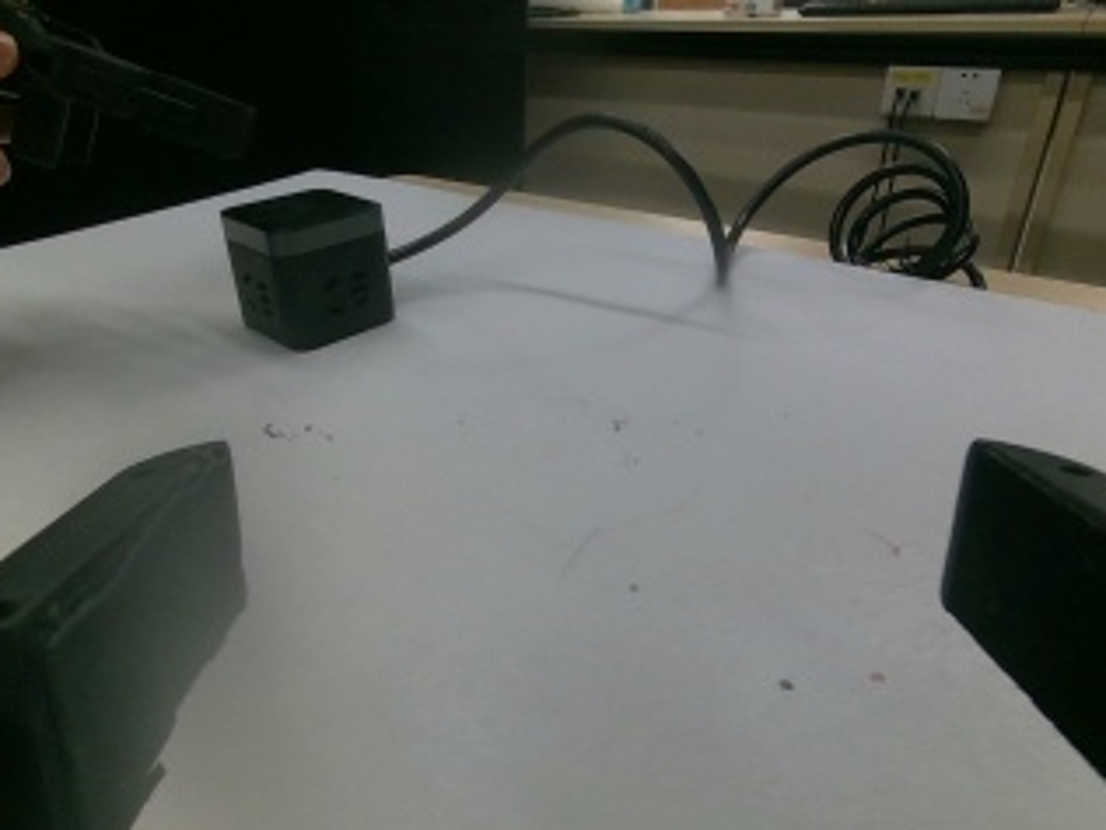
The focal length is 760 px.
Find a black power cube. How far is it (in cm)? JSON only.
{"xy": [306, 236], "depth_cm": 32.7}
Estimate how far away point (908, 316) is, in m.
0.354
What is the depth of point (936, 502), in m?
0.233
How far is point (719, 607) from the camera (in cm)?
19.9
